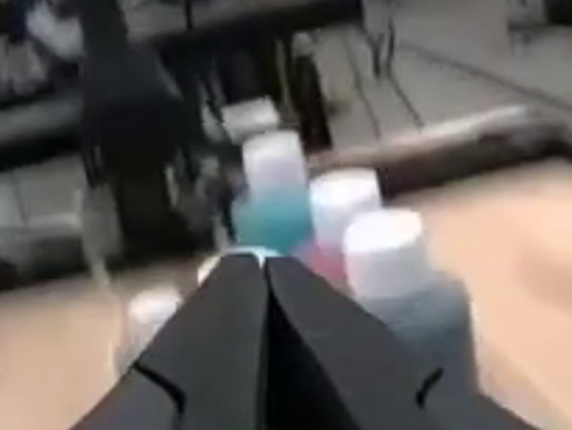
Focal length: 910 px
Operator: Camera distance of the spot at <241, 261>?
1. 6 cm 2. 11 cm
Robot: 2. 11 cm
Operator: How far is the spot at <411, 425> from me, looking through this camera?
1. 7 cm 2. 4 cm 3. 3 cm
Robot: 1. 7 cm
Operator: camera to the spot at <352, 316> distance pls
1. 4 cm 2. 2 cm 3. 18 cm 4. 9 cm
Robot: 4. 9 cm
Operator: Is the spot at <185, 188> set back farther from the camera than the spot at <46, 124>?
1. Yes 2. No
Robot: 2. No
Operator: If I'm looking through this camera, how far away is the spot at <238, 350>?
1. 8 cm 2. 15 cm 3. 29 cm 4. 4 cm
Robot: 1. 8 cm
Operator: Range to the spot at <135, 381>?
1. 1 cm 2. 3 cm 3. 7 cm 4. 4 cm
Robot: 3. 7 cm
